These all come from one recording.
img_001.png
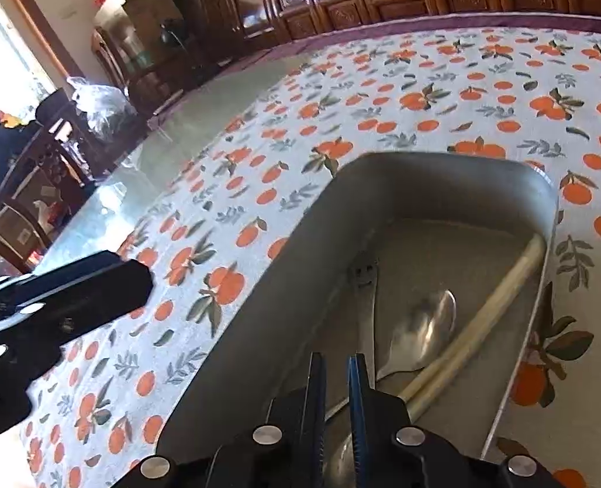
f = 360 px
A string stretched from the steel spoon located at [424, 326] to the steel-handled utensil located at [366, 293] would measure 4.9 cm.
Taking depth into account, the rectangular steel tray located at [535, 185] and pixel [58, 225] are 144.8 cm apart.
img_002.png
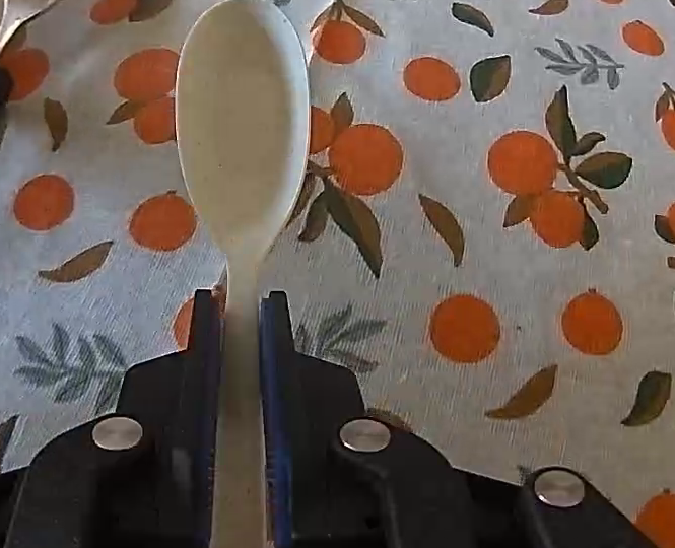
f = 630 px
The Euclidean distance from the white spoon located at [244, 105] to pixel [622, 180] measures 13.9 cm.
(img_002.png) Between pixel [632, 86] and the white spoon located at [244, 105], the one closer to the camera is the white spoon located at [244, 105].
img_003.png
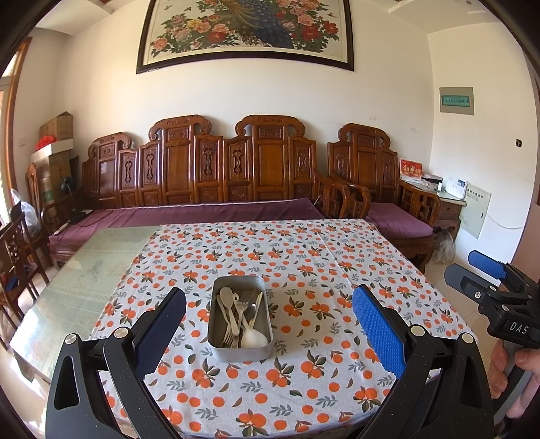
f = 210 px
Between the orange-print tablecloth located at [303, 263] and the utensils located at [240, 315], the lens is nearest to the utensils.
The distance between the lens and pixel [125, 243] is 71.0 cm.
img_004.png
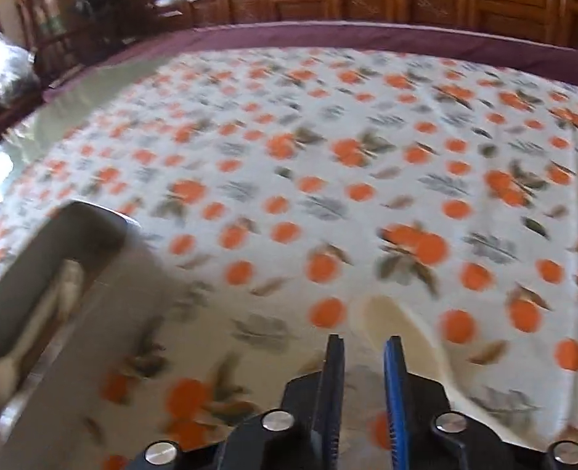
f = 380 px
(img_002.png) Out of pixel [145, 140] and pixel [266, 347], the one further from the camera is pixel [145, 140].
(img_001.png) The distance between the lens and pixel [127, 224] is 46.3 cm.
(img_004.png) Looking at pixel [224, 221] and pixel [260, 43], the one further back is pixel [260, 43].
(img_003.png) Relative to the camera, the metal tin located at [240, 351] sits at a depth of 32.1 cm.
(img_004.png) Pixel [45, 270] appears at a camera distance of 27.1 cm.
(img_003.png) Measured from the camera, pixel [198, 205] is 142.0 cm away.
